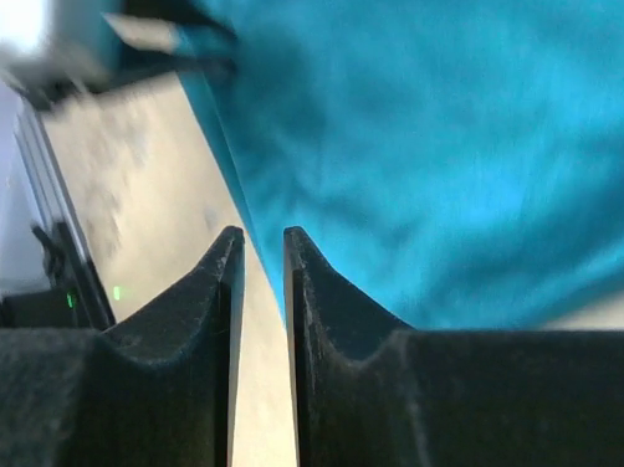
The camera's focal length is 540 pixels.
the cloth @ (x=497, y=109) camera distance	179 mm
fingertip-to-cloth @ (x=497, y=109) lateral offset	78 mm right
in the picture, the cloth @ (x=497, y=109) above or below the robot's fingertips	above
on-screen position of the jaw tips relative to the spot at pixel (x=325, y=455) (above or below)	above
